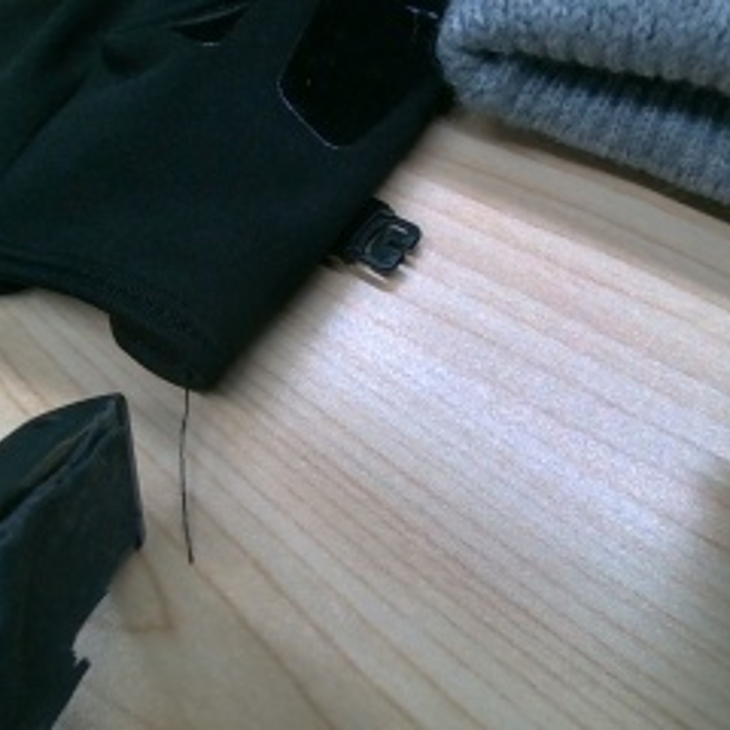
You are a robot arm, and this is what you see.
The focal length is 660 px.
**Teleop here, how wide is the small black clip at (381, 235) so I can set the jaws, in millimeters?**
Best guess: 10 millimeters.

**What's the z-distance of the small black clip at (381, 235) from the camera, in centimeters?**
Close to 11.7 centimeters.

